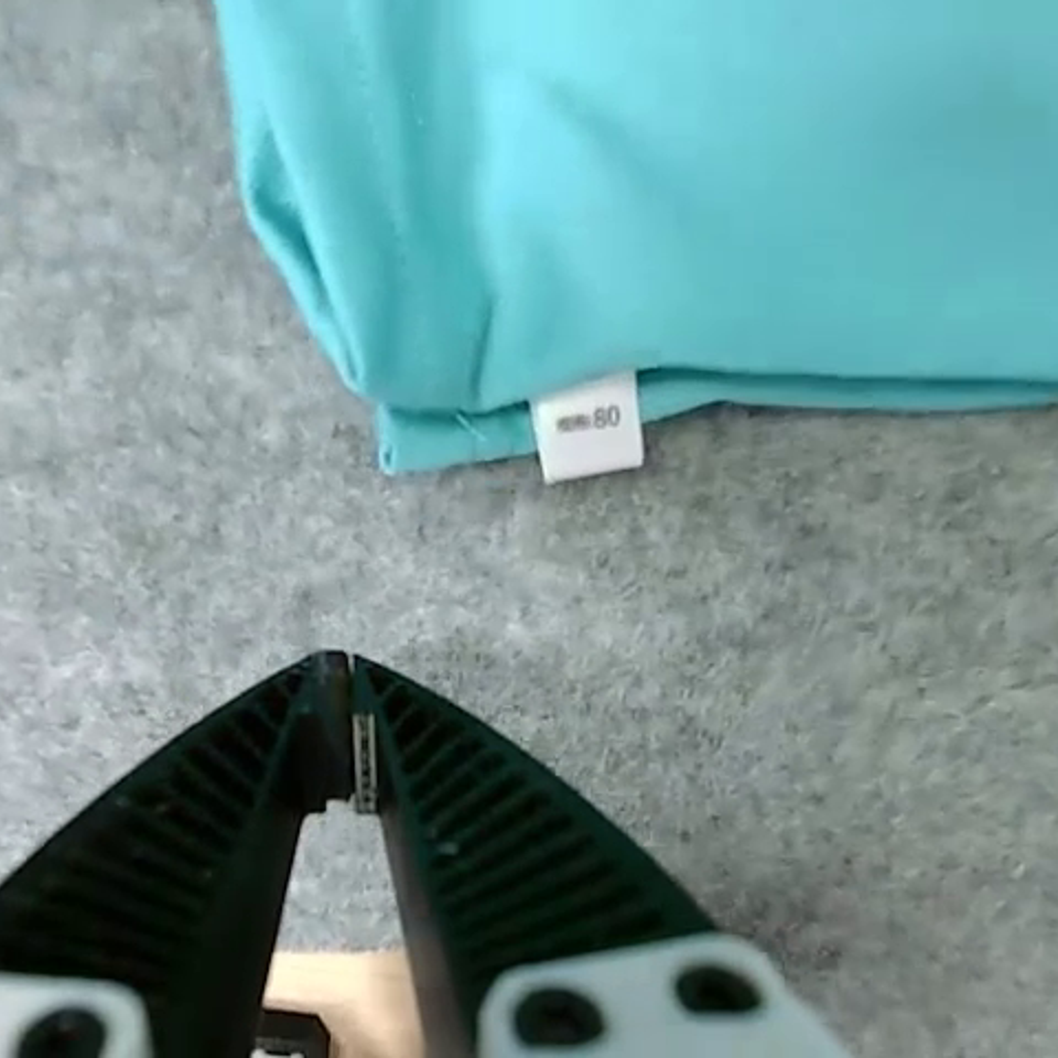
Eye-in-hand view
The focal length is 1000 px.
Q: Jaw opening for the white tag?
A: 1.5 cm
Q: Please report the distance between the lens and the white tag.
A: 14.1 cm
